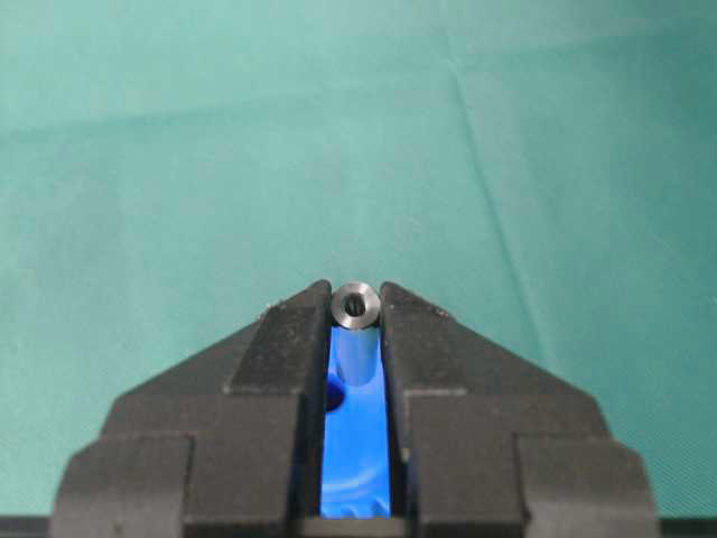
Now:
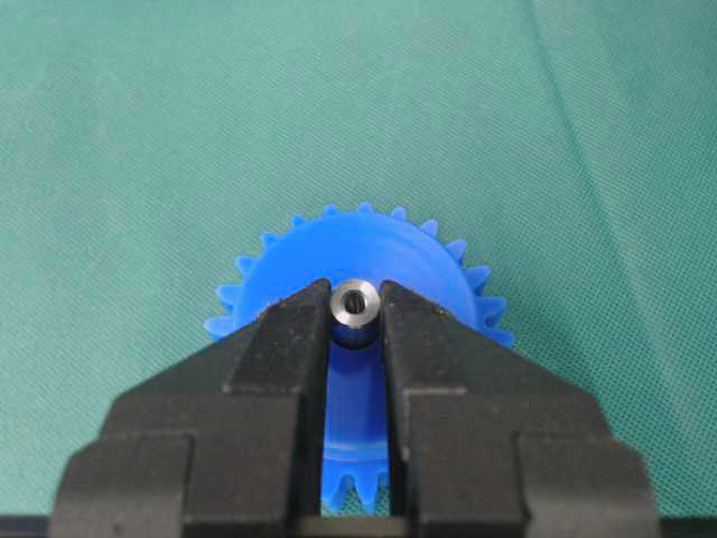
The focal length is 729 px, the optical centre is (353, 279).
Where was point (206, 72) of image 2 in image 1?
[211, 186]
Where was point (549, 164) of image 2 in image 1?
[483, 263]
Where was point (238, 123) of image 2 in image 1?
[236, 228]
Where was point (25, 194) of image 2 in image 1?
[64, 285]
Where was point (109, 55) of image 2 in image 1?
[133, 171]
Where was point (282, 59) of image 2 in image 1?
[273, 176]
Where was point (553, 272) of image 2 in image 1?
hidden
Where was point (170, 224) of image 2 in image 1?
[181, 310]
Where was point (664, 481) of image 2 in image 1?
hidden
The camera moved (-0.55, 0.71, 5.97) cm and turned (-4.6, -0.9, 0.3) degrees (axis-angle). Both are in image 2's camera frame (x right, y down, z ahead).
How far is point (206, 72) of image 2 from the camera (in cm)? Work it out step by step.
Same point in image 1: (211, 186)
Lens distortion: small
With the camera's turn undone = (211, 186) rotated by (4.6, 0.9, -0.3) degrees = (220, 127)
Parallax in y = 127 - 72 = 55 px
Pixels from centre = 127 - 279 = -152 px
Depth = (focal length · move down - pixels from centre · move ahead) / parallax = (729 · 0.71 - (-152) · 5.97) / 55 = (517.59 - (-907.44)) / 55 = 1425.03 / 55 = 25.9 cm
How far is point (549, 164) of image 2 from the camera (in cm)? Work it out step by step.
Same point in image 1: (483, 263)
Lens distortion: small
With the camera's turn undone = (483, 263) rotated by (4.6, 0.9, -0.3) degrees = (495, 203)
Parallax in x = 495 - 549 = -54 px
Pixels from centre = 495 - 353 = 142 px
Depth = (focal length · move right - pixels from centre · move ahead) / parallax = (729 · (-0.55) - 142 · 5.97) / (-54) = (-400.95 - 847.74) / (-54) = -1248.69 / (-54) = 23.1 cm
